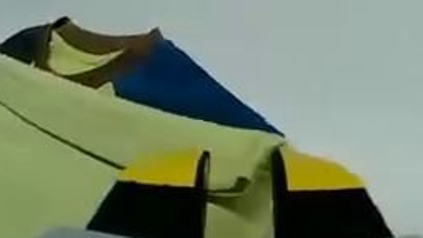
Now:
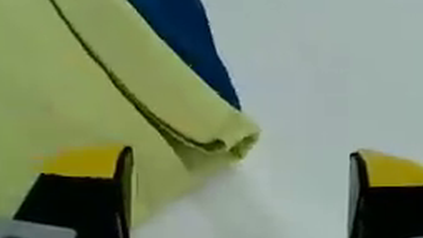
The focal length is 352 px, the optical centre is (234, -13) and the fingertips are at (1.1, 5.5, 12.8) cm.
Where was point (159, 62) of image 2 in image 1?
[167, 133]
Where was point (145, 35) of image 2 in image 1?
[144, 116]
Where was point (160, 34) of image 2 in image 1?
[157, 105]
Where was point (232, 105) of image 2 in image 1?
[252, 127]
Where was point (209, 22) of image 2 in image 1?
[196, 63]
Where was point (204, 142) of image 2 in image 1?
[232, 186]
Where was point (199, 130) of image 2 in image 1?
[224, 178]
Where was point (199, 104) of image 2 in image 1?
[218, 149]
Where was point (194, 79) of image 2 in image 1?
[204, 127]
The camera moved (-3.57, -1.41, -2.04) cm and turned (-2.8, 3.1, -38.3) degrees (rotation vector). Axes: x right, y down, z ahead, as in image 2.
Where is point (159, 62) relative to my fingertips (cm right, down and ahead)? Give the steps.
In image 1: (167, 133)
Lens distortion: too large to triangulate
Depth ≈ 17.8 cm
Right of the camera ≈ -3.9 cm
Down from the camera ≈ 3.9 cm
Offset = (right, down, depth) - fingertips = (-3.9, 3.9, 17.8) - (1.1, 5.5, 12.8) = (-5.0, -1.6, 5.0) cm
If I closed now, would that point be between the fingertips? no
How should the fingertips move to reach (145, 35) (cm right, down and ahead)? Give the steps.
In image 1: (144, 116)
Lens distortion: too large to triangulate
Depth ≈ 19.0 cm
Right of the camera = (x - centre x) × depth / focal length = (145 - 234) × 19.0 / 352 = -4.8 cm
Down from the camera = (y - centre y) × depth / focal length = (35 - (-13)) × 19.0 / 352 = 2.6 cm
Offset = (right, down, depth) - fingertips = (-4.8, 2.6, 19.0) - (1.1, 5.5, 12.8) = (-5.9, -2.9, 6.2) cm
If I closed now, would that point be between the fingertips? no
